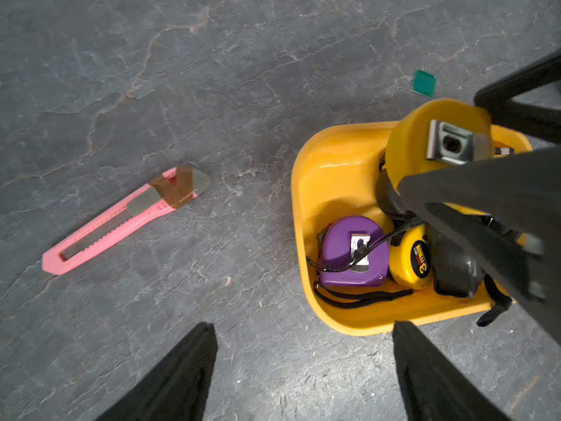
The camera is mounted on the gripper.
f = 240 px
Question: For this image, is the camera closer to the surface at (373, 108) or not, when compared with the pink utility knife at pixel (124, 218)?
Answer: nope

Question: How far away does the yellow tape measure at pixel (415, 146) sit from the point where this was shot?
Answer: approx. 12 centimetres

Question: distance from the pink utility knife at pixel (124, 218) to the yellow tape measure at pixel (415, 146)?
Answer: approx. 25 centimetres

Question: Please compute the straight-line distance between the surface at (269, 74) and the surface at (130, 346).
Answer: approx. 30 centimetres

